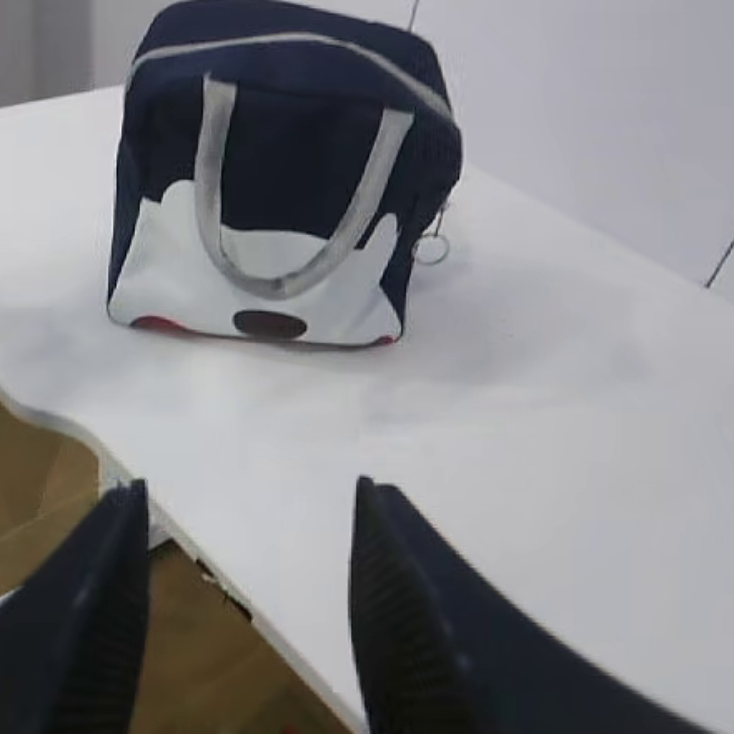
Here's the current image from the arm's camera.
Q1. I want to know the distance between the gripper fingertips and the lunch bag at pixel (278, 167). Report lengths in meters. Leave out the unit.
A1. 0.422

